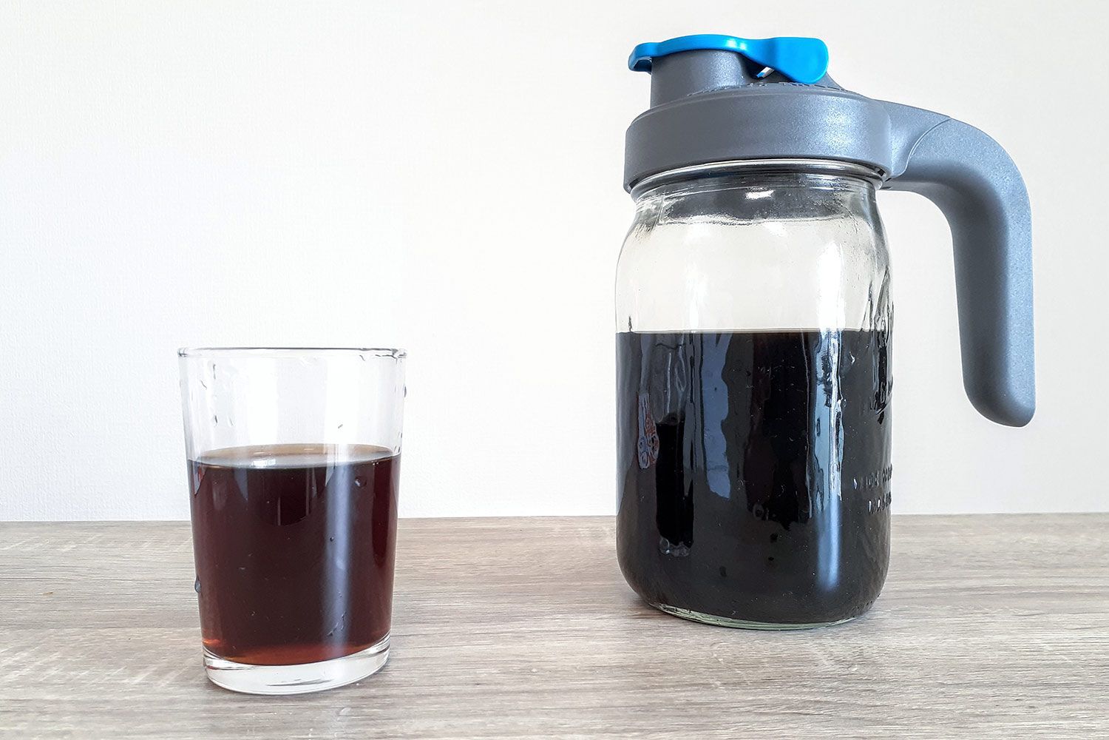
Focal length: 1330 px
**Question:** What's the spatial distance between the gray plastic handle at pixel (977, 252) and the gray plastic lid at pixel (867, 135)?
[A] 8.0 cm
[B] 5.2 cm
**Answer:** A

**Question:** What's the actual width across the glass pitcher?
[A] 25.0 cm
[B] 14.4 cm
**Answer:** B

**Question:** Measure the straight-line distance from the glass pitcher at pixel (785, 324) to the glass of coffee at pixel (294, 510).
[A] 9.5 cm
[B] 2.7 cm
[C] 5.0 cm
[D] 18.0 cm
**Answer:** D

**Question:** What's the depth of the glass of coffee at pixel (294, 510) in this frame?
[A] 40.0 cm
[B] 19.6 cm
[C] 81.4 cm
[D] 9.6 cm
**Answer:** A

